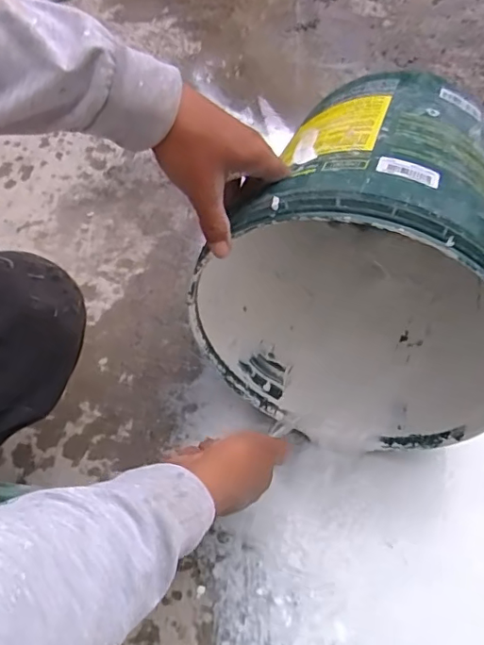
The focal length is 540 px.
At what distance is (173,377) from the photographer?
0.679 metres

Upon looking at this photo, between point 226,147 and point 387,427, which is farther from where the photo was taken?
point 387,427

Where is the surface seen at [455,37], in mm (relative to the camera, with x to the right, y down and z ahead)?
(452, -606, 1124)

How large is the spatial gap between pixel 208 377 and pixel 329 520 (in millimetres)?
217

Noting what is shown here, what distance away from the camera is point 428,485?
576mm

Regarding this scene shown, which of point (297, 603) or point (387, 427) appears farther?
point (387, 427)

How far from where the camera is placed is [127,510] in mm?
323

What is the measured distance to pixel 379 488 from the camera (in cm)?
58.1

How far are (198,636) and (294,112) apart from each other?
3.365 ft

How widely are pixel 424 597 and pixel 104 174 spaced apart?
78.5cm

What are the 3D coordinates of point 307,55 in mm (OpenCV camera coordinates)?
(147, -605, 1198)

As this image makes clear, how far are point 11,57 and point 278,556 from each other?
1.597 feet

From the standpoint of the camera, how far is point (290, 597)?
0.525 meters

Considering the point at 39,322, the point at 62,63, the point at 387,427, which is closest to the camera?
the point at 62,63

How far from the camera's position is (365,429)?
59.7 centimetres

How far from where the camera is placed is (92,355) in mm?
699

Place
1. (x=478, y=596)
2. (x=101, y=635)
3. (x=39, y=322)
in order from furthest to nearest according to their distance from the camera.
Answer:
1. (x=478, y=596)
2. (x=39, y=322)
3. (x=101, y=635)

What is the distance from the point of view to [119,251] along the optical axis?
817mm

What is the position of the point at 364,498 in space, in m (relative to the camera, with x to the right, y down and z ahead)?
(0.129, 0.185, 0.578)

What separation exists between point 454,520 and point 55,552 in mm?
423

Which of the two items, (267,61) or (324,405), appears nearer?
(324,405)

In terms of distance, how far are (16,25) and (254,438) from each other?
1.107 feet

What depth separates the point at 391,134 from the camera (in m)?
0.480
